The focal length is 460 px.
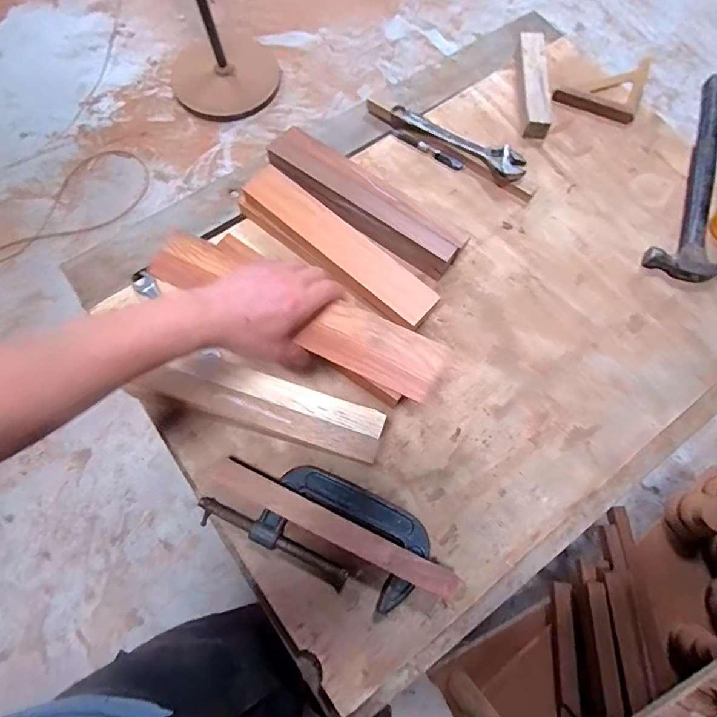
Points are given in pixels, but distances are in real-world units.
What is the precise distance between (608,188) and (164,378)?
2.420 feet

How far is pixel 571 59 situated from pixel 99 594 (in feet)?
5.19

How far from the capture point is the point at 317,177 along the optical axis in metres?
0.70

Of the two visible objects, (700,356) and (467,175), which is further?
(467,175)

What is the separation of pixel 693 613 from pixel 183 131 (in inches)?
80.78

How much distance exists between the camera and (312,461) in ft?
1.98

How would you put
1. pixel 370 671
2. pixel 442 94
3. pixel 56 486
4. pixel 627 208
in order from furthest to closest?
1. pixel 56 486
2. pixel 442 94
3. pixel 627 208
4. pixel 370 671

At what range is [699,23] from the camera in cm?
193.0

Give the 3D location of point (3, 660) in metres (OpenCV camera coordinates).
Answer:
(-0.840, 0.715, 1.089)

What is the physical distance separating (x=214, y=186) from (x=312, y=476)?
497 millimetres

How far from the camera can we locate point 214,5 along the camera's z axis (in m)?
1.86

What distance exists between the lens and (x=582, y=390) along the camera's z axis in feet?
2.12

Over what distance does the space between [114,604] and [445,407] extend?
1.06 meters

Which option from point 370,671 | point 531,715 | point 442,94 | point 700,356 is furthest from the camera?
point 531,715

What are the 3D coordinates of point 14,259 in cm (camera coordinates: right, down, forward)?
(-111.0, -31.9, 148.3)

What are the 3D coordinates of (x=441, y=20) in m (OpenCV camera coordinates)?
(0.344, -1.406, 1.915)

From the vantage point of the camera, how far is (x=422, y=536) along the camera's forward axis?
0.57 metres

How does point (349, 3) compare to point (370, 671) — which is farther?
point (349, 3)

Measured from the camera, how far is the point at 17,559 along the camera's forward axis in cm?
117.1

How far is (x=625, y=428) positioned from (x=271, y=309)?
0.51 m

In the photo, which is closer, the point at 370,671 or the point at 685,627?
the point at 370,671

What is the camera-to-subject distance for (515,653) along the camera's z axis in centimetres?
100.7

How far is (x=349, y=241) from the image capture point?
0.65 meters
